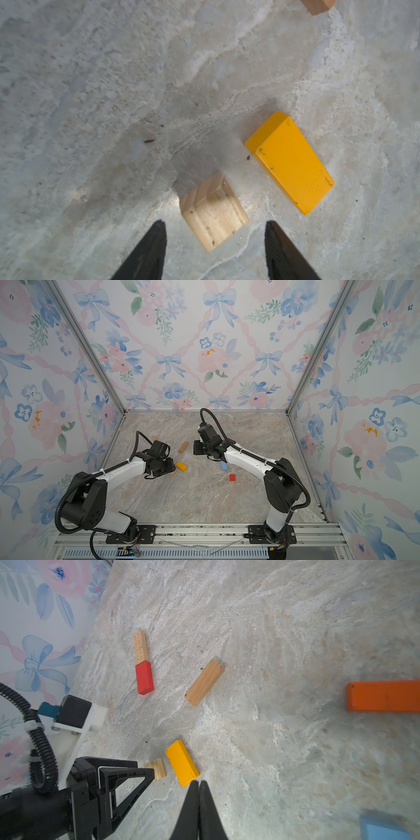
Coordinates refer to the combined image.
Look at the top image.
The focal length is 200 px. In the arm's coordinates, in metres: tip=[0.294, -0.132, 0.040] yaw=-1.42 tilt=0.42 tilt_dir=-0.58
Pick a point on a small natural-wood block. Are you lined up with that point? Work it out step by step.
Small natural-wood block: pixel (213, 211)
Spot straight below the gripper: (210, 213)
Error right in the picture: about 0.001 m
Error up in the picture: about 0.001 m
Picture right, in the arm's axes = (cos(yaw), sin(yaw)) = (cos(-1.42), sin(-1.42)) = (0.150, -0.989)
Picture up, in the arm's axes = (-sin(yaw), cos(yaw)) = (0.989, 0.150)
Move = error right * picture right + error up * picture up = 0.001 * (0.150, -0.989) + 0.001 * (0.989, 0.150) = (0.001, -0.001) m
Target = tip + move = (0.294, -0.132) + (0.001, -0.001) = (0.295, -0.133) m
Length of the move = sqrt(0.001^2 + (-0.001)^2) = 0.001 m
Lined up (within 0.02 m)? 0.001 < 0.02, so yes
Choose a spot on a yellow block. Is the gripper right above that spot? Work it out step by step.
Yellow block: pixel (289, 162)
Spot straight below the gripper: (210, 213)
Error right in the picture: about 0.047 m
Error up in the picture: about 0.022 m
Picture right, in the arm's axes = (cos(yaw), sin(yaw)) = (cos(-1.42), sin(-1.42)) = (0.150, -0.989)
Picture up, in the arm's axes = (-sin(yaw), cos(yaw)) = (0.989, 0.150)
Move = error right * picture right + error up * picture up = 0.047 * (0.150, -0.989) + 0.022 * (0.989, 0.150) = (0.029, -0.043) m
Target = tip + move = (0.294, -0.132) + (0.029, -0.043) = (0.323, -0.175) m
Length of the move = sqrt(0.029^2 + (-0.043)^2) = 0.052 m
Lined up (within 0.02 m)? 0.052 >= 0.02, so no
